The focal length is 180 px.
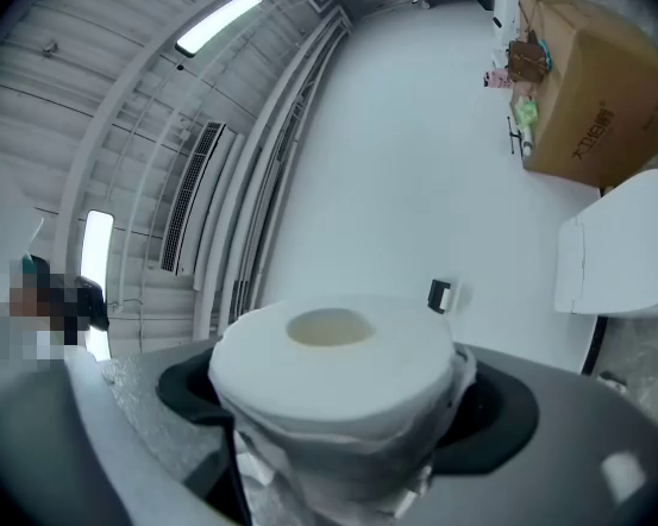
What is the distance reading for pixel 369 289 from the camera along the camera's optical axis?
1184 mm

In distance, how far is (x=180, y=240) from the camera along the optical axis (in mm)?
1236

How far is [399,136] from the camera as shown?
117.4 cm

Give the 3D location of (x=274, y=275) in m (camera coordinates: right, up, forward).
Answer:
(-0.546, -0.128, 1.761)

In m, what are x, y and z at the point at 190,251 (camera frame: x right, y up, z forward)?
(-1.195, 0.082, 1.347)

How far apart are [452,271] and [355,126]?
1525mm

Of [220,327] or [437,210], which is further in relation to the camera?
[220,327]

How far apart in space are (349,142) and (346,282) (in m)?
1.263

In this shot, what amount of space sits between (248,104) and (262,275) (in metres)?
1.968

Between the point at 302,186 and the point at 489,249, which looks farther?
the point at 302,186

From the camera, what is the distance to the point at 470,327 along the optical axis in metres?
0.807

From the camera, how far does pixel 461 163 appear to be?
0.901m

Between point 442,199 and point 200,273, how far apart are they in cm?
195.0

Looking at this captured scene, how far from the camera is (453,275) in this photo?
89.7 cm

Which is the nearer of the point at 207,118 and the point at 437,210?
the point at 437,210

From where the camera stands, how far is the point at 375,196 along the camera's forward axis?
1.237m

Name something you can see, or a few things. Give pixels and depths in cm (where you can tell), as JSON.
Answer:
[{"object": "full white toilet paper roll", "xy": [333, 364]}, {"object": "holder", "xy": [440, 294], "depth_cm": 89.7}]

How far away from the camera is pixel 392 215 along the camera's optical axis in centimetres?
114.9
